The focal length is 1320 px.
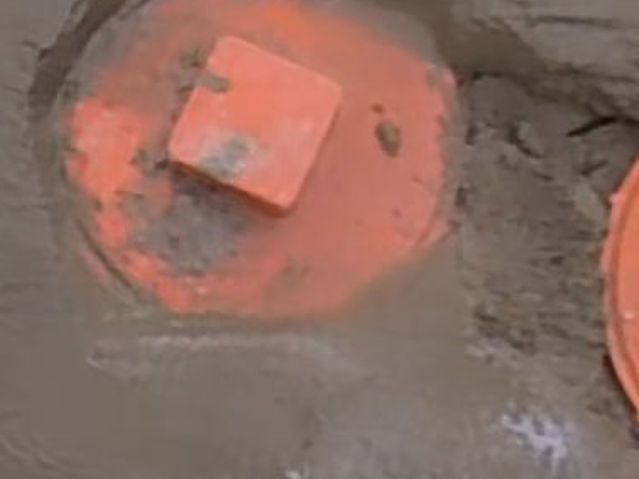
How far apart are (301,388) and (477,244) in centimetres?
9.4

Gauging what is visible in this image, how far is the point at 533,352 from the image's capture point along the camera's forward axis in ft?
1.746

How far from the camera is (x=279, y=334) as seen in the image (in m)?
0.538

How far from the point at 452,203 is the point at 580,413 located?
0.324 ft

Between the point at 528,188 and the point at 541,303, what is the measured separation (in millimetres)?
52

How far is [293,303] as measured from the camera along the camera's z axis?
54.5 cm

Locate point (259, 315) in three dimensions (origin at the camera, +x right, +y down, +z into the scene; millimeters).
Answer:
(-25, 31, 542)

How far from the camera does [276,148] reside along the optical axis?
52.9 cm

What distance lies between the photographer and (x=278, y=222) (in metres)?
0.550

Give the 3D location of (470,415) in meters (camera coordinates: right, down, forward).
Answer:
(0.059, 0.068, 0.524)

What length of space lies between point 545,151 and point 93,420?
21.9 centimetres

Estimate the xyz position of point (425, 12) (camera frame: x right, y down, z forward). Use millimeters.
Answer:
(45, -96, 557)

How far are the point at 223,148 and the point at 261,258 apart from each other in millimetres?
50

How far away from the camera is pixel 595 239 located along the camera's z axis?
1.803 ft

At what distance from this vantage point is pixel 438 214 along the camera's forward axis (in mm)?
553

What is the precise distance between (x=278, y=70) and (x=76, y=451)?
0.560ft

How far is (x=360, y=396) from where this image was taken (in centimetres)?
52.6

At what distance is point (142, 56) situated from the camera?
21.91 inches
